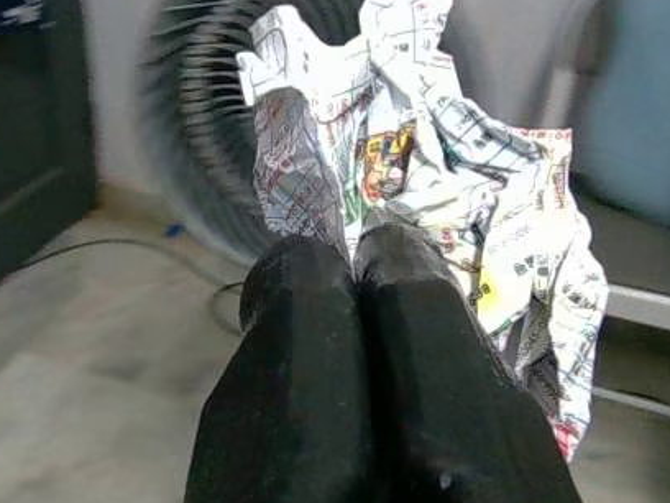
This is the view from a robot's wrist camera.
Seen from the camera, the point at <618, 41> lies at a depth of 95.7cm.
The estimated distance from the point at <417, 7> to the point at <278, 308> is 7.5cm.
The depth at the point at <417, 7> is 12.0cm.
